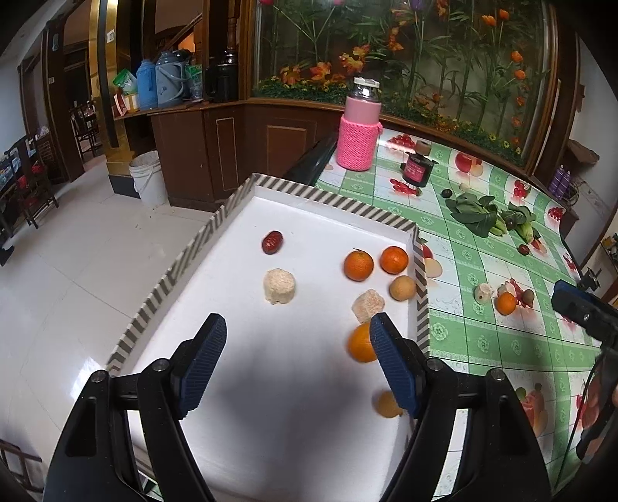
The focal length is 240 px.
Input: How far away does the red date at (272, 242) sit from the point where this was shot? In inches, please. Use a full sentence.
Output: The camera sees the red date at (272, 242) at a depth of 9.6 inches.
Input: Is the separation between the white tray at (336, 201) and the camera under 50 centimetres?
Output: Yes.
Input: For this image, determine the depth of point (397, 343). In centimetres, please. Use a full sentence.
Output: Measured from the camera, point (397, 343) is 8.4 centimetres away.
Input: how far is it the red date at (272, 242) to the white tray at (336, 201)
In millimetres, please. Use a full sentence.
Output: The real-world distance between the red date at (272, 242) and the white tray at (336, 201) is approximately 101 millimetres.
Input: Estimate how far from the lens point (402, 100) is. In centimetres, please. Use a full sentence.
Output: Point (402, 100) has a depth from the camera of 99.4 centimetres.
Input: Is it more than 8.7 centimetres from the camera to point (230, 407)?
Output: Yes.
